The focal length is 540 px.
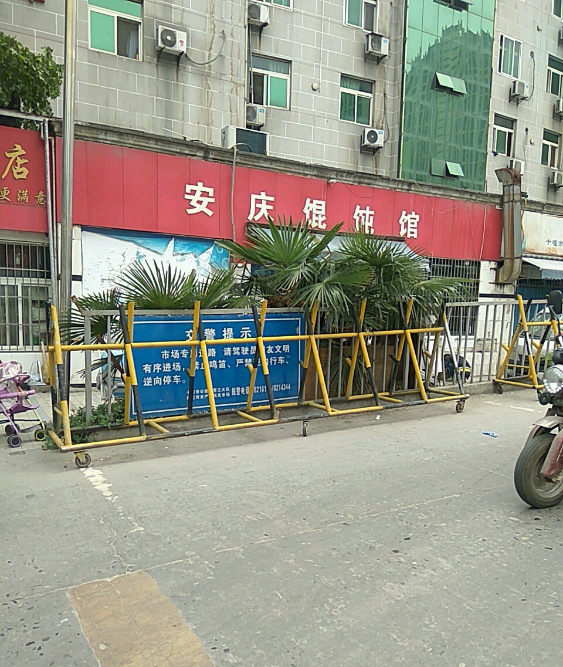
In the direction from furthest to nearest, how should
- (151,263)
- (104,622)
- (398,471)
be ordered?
1. (151,263)
2. (398,471)
3. (104,622)

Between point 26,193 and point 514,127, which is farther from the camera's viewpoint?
point 514,127

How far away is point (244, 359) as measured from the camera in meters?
6.73

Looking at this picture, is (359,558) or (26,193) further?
(26,193)

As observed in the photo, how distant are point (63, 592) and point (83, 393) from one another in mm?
5973

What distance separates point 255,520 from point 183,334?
2.87 metres

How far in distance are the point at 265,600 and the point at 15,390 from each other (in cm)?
414

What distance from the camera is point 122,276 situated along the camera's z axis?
29.5 ft

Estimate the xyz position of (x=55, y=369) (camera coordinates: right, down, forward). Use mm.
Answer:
(-2332, 375, 5531)

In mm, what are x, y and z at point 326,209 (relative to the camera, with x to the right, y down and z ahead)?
(986, -2684, 11633)

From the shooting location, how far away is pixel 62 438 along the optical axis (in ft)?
18.0

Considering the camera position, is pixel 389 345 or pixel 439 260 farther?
pixel 439 260

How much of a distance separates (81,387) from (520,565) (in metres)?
7.52

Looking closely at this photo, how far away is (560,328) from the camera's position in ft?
31.0

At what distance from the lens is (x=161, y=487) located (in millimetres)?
4453

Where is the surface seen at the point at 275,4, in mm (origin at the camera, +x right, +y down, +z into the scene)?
(-137, -8100, 13227)

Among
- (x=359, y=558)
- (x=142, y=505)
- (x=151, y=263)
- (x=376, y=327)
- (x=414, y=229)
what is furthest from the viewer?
(x=414, y=229)

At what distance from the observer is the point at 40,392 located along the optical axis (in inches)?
345

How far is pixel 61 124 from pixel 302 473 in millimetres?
6859

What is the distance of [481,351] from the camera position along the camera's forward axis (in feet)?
30.8

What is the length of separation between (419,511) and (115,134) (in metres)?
7.89

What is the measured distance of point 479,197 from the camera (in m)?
14.3

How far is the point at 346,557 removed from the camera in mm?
3291
